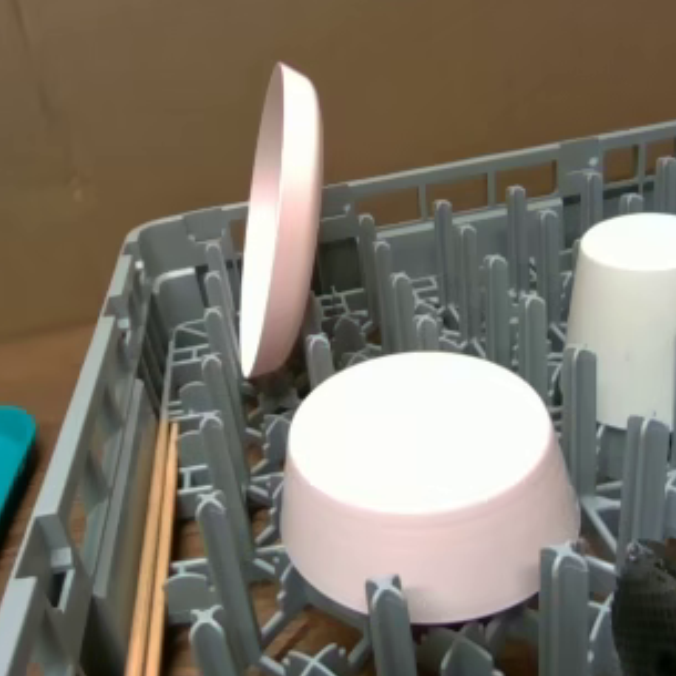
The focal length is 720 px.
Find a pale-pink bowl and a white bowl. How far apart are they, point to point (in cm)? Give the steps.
Pale-pink bowl: pixel (287, 180), depth: about 34.1 cm
White bowl: pixel (431, 497), depth: about 23.8 cm
Difference across the image: about 13.2 cm
Depth difference = 34.1 - 23.8 = 10.3 cm
Total distance = sqrt(difference across the image^2 + depth difference^2) = sqrt(13.2^2 + 10.3^2) = 16.7 cm
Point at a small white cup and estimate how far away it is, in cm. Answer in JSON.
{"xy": [646, 291], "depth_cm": 31.1}
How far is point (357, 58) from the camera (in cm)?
55.2
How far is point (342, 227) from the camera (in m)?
0.54
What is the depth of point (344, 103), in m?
0.57
